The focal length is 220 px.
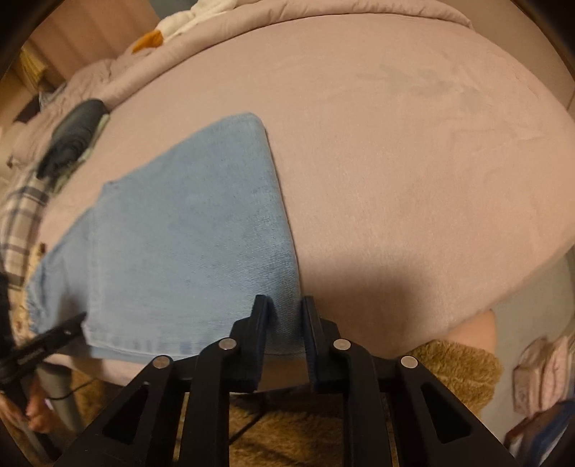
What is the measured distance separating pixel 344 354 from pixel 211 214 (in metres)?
0.116

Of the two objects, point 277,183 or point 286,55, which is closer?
point 277,183

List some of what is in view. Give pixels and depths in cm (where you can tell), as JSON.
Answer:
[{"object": "jeans", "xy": [187, 251], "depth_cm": 13.8}, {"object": "brown fuzzy rug", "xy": [449, 366], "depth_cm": 9.7}, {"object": "dark folded garment", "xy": [72, 132]}, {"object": "pink bed", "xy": [413, 161], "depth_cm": 13.5}]

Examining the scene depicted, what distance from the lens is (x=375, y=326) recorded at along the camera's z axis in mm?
108

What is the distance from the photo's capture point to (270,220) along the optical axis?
0.432 ft

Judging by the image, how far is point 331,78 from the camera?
0.193m

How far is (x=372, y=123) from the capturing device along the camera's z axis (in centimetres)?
15.5

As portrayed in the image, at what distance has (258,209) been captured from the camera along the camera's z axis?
0.135 metres

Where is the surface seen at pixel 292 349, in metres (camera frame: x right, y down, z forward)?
(0.003, 0.055, 0.111)

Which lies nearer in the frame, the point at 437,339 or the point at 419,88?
the point at 437,339

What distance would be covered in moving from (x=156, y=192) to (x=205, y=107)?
15.3 cm

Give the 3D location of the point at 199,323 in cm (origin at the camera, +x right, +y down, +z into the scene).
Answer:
(-5.4, 4.7, 12.3)

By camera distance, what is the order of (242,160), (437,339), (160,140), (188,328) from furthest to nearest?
(160,140) → (242,160) → (188,328) → (437,339)

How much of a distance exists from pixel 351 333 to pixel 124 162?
1.157 feet

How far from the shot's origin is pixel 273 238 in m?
0.128

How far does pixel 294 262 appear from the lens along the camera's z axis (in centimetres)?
12.6

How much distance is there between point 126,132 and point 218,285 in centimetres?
39.5

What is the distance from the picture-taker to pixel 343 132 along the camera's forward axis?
158mm
